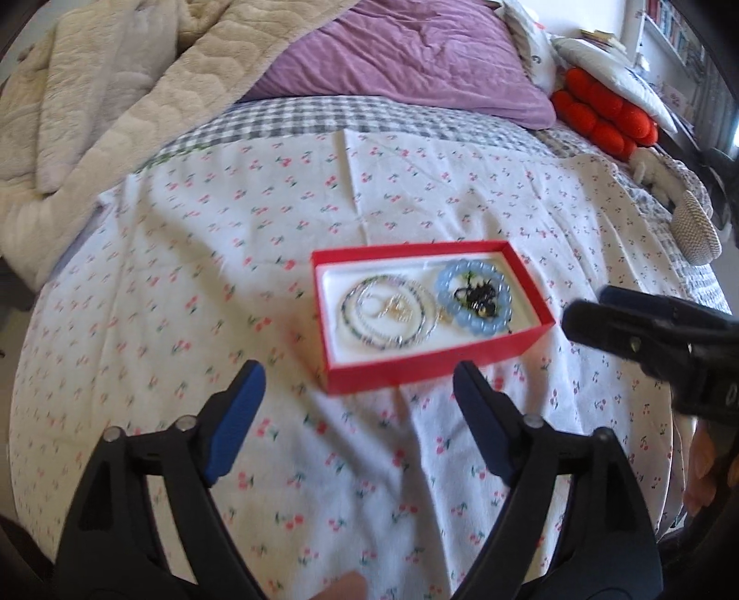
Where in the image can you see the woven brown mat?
I don't see a woven brown mat.
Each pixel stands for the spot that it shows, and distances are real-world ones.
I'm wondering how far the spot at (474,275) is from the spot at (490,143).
31.4 cm.
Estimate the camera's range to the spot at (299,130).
34.4 cm.
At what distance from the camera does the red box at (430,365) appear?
17.9 cm.
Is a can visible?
No.
